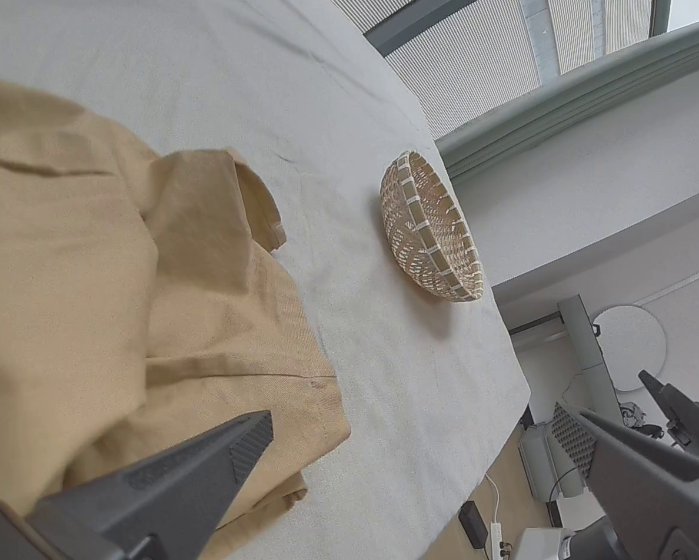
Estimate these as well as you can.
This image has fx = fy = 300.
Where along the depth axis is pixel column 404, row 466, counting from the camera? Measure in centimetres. 30 cm
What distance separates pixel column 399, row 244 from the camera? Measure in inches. 16 in
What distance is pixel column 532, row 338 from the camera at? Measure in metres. 2.07 m
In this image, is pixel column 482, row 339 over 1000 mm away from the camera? no
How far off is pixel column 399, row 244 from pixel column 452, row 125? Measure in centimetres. 152 cm
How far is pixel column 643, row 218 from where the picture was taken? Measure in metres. 1.18 m
